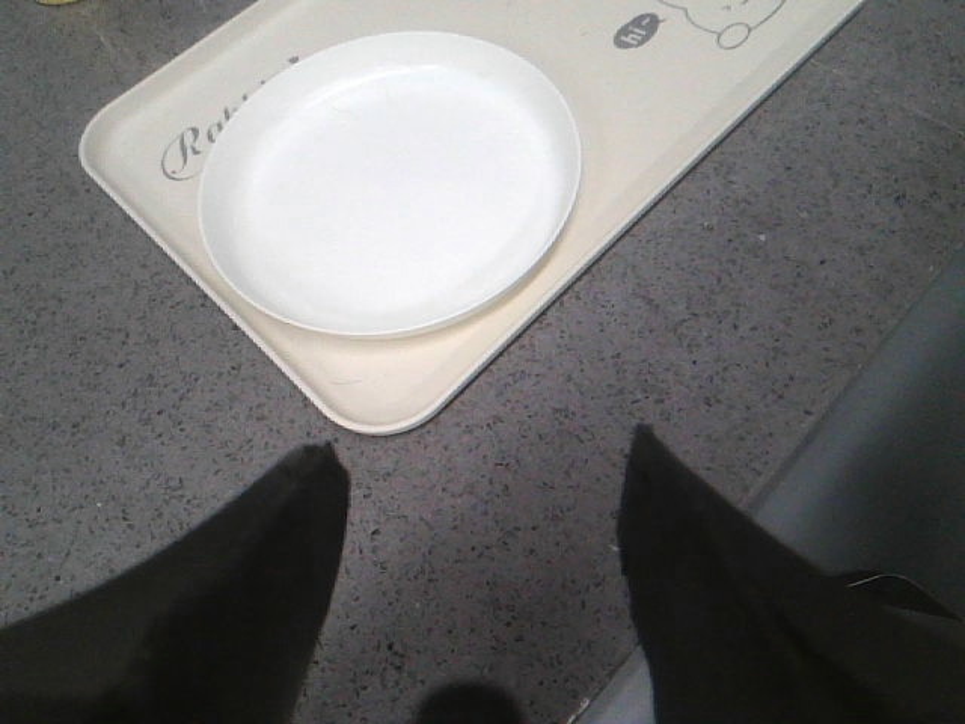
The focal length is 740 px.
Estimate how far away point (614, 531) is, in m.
0.277
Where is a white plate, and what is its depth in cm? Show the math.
Position in the image: (394, 181)
Opposite edges: (202, 231), (578, 137)
Size in the image = √((578 − 202)² + (231 − 137)²) = 388 px
True size ≈ 18.3 cm
Depth = focal length × true size / size in the image = 740 × 18.3 / 388 = 34.9 cm
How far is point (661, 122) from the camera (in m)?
0.371
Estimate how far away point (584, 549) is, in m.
0.277
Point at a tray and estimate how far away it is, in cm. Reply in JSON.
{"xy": [658, 76], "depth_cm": 38.6}
